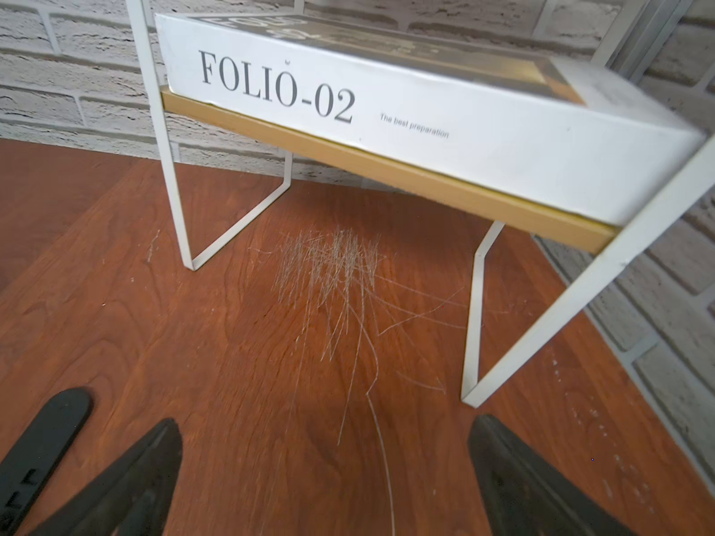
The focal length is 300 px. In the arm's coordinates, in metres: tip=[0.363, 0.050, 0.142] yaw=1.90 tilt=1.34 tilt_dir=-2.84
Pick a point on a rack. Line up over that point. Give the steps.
Rack: at (379, 170)
Going straight down, the gripper lands: below the image
Gap right in the image: about 0.026 m
Gap up in the image: about 0.128 m
Image right, in the arm's axes = (cos(yaw), sin(yaw)) = (cos(1.90), sin(1.90)) = (-0.323, 0.946)
Image up, in the arm's axes = (-sin(yaw), cos(yaw)) = (-0.946, -0.323)
Move = gap right * image right + gap up * image up = 0.026 * (-0.323, 0.946) + 0.128 * (-0.946, -0.323) = (-0.129, -0.017) m
Target = tip + move = (0.363, 0.050) + (-0.129, -0.017) = (0.234, 0.033) m
Distance to move = sqrt((-0.129)^2 + (-0.017)^2) = 0.130 m
Lined up before the move (within 0.02 m)? 0.130 >= 0.02, so no
